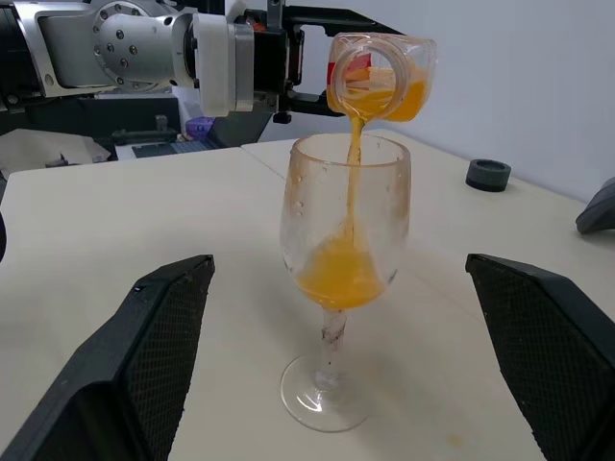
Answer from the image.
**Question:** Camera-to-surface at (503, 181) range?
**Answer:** About 58.4cm.

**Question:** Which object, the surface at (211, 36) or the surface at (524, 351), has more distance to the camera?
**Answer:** The surface at (211, 36).

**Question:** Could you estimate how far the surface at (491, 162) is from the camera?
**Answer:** About 61.8cm.

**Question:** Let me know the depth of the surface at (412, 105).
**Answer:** About 18.8cm.

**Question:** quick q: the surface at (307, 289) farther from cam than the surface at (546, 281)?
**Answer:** Yes.

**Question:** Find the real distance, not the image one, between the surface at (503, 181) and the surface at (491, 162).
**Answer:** About 4.9cm.

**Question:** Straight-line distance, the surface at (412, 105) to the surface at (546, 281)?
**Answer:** About 13.5cm.

